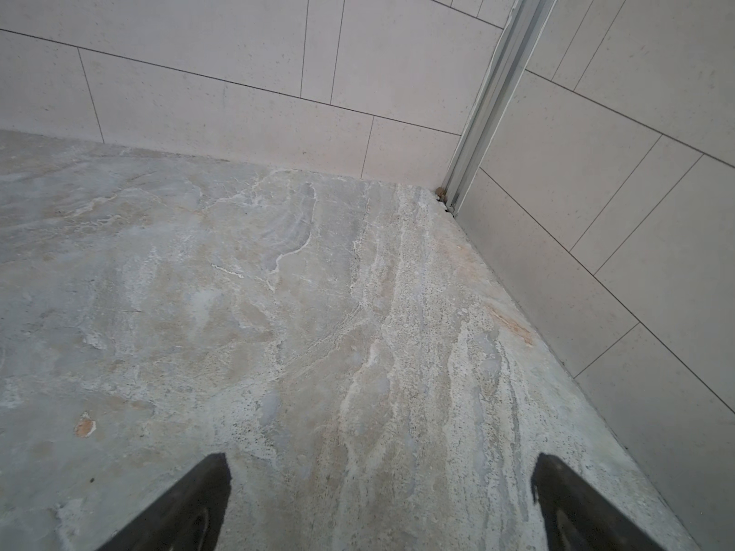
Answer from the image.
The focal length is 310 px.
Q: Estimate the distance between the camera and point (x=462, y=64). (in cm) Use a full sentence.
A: From the look of it, point (x=462, y=64) is 38.9 cm from the camera.
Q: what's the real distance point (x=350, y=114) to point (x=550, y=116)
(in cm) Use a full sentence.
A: The direct distance between point (x=350, y=114) and point (x=550, y=116) works out to 23.9 cm.
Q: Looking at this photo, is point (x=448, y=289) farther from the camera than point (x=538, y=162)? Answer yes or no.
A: no
